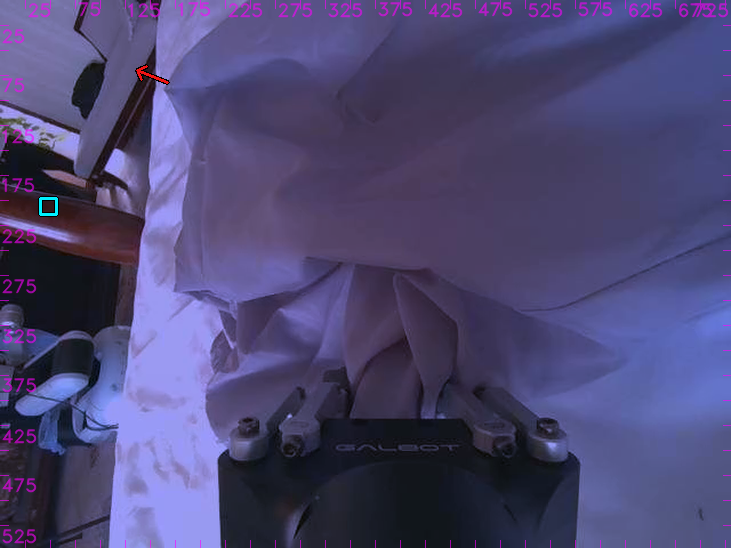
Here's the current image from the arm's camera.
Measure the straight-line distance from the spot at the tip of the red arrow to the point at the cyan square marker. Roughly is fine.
247 centimetres
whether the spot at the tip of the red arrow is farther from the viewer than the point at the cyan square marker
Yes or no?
yes
